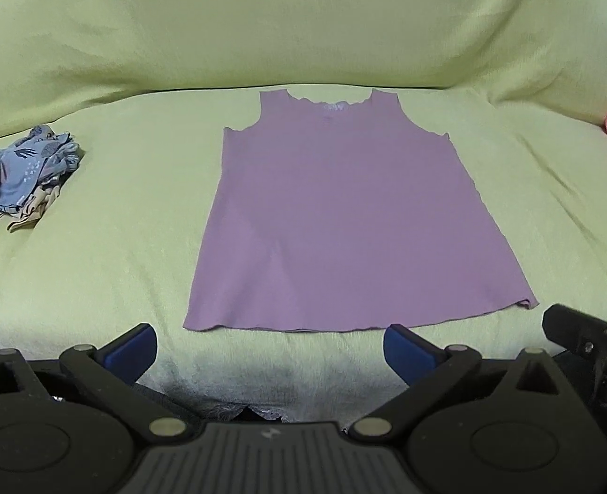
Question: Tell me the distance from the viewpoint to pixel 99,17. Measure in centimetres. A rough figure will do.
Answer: Roughly 51 cm.

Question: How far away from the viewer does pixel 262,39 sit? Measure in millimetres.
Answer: Roughly 594 mm.

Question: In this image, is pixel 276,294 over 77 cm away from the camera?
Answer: No.

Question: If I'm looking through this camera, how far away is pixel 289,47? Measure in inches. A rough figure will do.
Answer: Roughly 24 in.

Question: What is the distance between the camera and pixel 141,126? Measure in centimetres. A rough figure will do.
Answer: Roughly 59 cm.

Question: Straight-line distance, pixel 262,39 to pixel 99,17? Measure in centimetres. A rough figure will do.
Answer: Roughly 36 cm.

